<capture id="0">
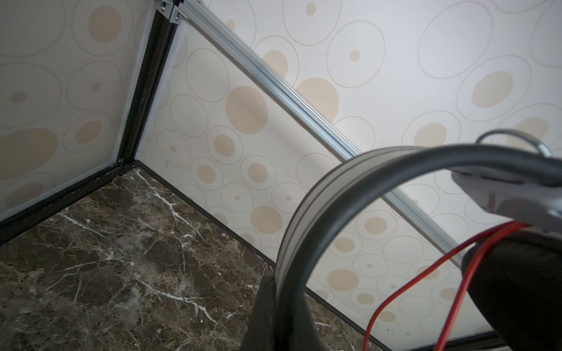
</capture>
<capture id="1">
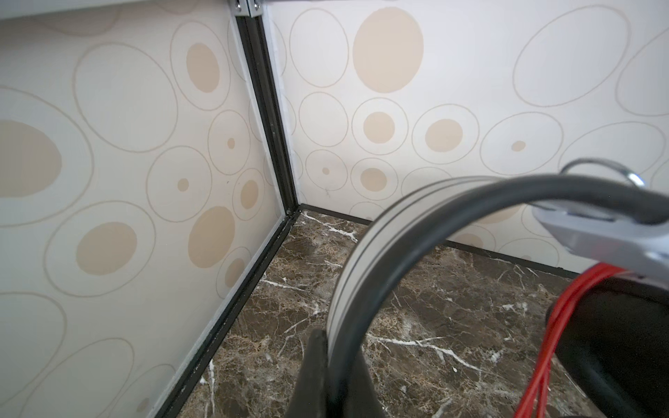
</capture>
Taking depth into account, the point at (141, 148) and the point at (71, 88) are 7.6 centimetres apart.
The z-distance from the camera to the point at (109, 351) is 29.1 centimetres.
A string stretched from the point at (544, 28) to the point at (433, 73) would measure 12.4 centimetres.
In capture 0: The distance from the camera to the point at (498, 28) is 31.8 centimetres.
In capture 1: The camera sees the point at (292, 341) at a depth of 38.5 centimetres.
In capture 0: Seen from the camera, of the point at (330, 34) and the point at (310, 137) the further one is the point at (310, 137).
